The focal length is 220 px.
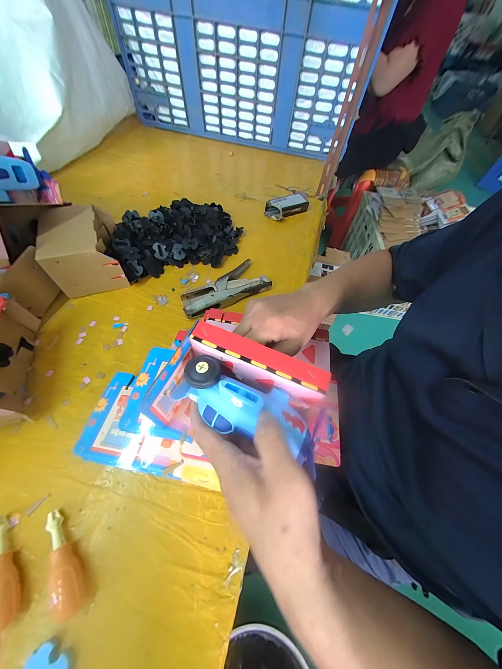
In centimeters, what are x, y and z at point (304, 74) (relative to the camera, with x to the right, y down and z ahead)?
(15.9, -77.6, 65.0)

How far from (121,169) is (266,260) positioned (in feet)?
1.922

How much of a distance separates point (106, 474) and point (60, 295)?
33.5 centimetres

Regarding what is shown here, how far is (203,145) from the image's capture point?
0.830 metres

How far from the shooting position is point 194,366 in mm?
225

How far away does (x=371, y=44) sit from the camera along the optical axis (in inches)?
16.47

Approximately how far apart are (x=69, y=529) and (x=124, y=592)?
92 mm

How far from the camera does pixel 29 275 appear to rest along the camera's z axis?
1.166 ft

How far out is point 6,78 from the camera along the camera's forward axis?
58.2cm

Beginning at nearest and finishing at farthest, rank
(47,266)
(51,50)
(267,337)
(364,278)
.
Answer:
1. (267,337)
2. (364,278)
3. (47,266)
4. (51,50)

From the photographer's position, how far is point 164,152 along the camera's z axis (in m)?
0.773

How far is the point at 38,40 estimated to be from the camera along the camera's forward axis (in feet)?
1.753

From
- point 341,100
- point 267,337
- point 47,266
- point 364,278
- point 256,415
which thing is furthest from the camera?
point 341,100

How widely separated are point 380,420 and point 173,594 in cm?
29.8

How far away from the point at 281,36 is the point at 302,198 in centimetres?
42.4

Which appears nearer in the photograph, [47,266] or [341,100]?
[47,266]

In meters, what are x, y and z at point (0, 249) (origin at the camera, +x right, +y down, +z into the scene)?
(-0.358, -0.122, 0.311)

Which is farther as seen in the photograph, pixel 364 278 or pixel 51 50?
pixel 51 50

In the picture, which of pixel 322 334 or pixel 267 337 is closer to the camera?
pixel 267 337

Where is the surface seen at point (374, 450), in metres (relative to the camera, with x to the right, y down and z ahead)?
(0.146, 0.138, 0.259)

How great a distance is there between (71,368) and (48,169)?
0.665 metres

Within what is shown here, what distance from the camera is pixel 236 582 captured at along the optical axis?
241mm

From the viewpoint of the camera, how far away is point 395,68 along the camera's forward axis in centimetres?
90.1
